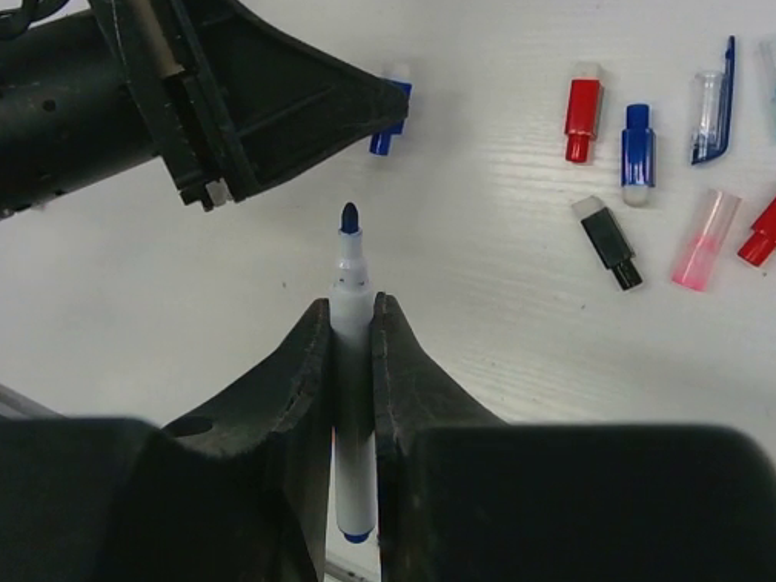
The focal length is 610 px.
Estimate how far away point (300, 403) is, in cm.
8.3
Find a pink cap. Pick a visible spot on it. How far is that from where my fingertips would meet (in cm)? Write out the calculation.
Where the fingertips would meet: pixel (356, 313), depth ~ 14.9 cm
Pink cap: pixel (718, 208), depth ~ 22.7 cm
Ahead = object depth - fingertip depth = 22.7 - 14.9 = 7.8 cm
Right of the fingertips ~ 13.4 cm
Down from the fingertips ~ -2.9 cm
Distance = sqrt(ahead**2 + right**2 + down**2) = sqrt(7.8**2 + 13.4**2 + (-2.9)**2) = 15.8 cm
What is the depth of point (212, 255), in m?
0.36
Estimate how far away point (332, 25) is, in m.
0.33
